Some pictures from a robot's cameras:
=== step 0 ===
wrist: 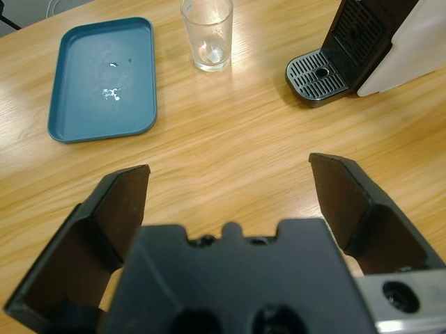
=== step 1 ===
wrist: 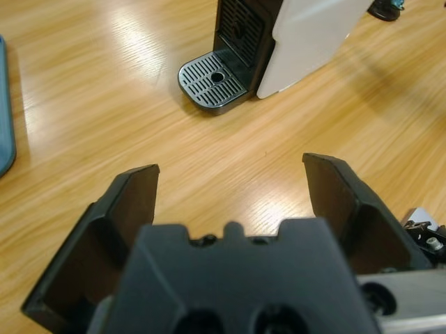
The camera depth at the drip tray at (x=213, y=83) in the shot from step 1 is 28.7 cm.
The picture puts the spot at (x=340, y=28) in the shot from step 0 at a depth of 27.7 cm.
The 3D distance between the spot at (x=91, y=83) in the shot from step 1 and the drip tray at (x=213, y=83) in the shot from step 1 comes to 16.8 cm.
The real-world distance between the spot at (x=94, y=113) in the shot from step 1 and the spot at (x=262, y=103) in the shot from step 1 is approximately 23.7 cm.
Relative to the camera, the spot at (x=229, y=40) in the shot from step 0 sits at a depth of 31.3 cm.
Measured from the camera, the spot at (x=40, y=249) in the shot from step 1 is 21.4 cm away.
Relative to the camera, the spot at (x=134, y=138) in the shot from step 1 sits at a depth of 27.0 cm.
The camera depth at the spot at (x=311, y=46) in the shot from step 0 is 36.2 cm.
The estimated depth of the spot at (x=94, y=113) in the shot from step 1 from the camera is 27.1 cm.
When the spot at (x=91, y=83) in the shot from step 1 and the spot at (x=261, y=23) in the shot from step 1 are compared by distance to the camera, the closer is the spot at (x=261, y=23) in the shot from step 1.
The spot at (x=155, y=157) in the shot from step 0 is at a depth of 31.1 cm.
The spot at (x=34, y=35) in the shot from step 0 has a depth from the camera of 38.3 cm.
